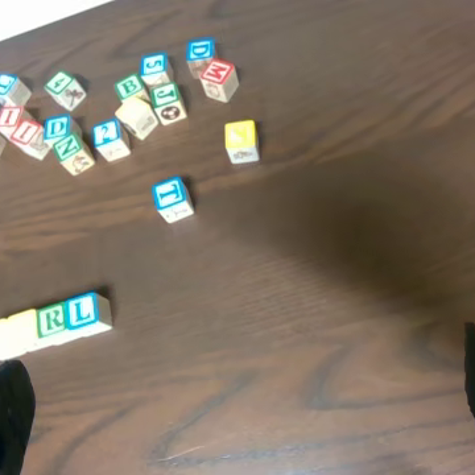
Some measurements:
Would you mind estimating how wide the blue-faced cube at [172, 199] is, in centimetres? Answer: around 3.3 centimetres
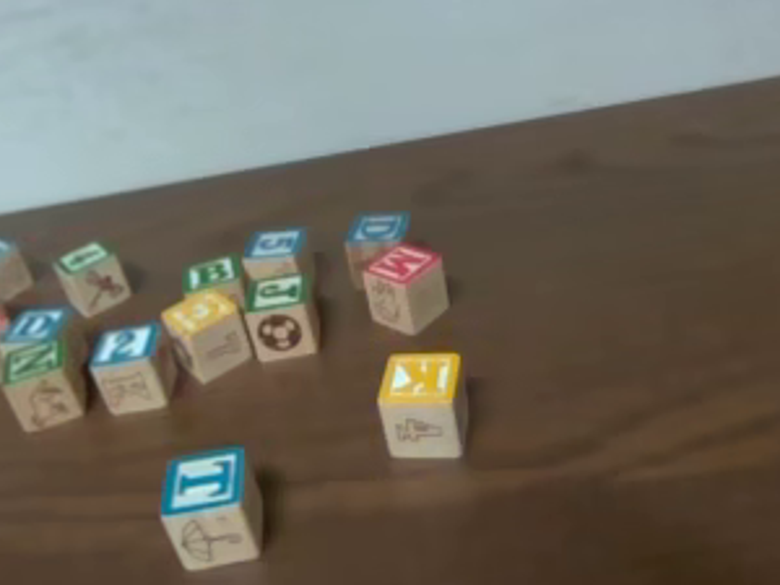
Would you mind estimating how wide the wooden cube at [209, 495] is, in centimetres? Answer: around 3.7 centimetres
